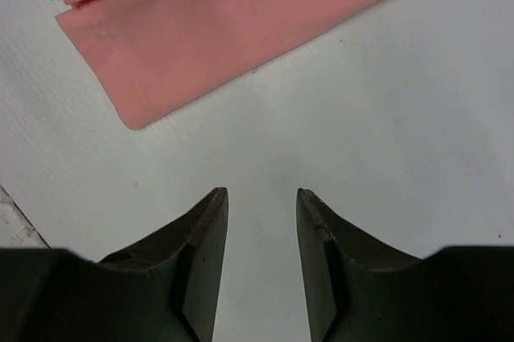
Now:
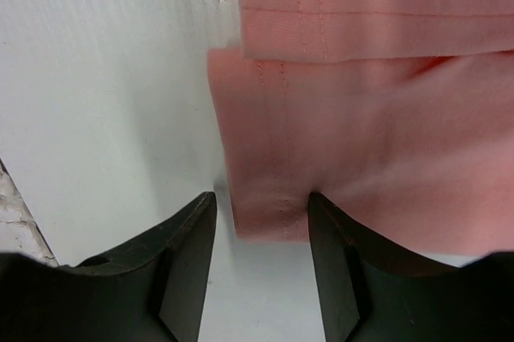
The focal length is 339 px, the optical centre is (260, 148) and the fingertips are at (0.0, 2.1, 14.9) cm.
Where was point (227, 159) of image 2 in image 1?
[103, 84]
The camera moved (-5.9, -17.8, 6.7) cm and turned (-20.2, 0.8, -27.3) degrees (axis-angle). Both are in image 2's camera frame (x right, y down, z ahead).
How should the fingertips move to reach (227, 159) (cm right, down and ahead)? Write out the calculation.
Same point in image 1: (103, 84)
Lens distortion: small
Without the rotation = (103, 84) rotated by (20.2, -0.8, 27.3) degrees = (155, -136)
Disparity in y = -136 - 159 = -295 px
Pixels from centre = -136 - 148 = -284 px
Depth = (focal length · move down - pixels from centre · move ahead) / disparity = (339 · (-17.8) - (-284) · 6.7) / (-295) = (-6034.2 - (-1902.8)) / (-295) = -4131.4 / (-295) = 14.0 cm
Right of the camera = (x - centre x) · depth / focal length = (227 - 260) · 14.0 / 339 = -1.4 cm
Down from the camera = (y - centre y) · depth / focal length = (159 - 148) · 14.0 / 339 = 0.5 cm
Offset = (right, down, depth) - fingertips = (-1.4, 0.5, 14.0) - (0.0, 2.1, 14.9) = (-1.4, -1.6, -0.9) cm
Between the fingers? maybe
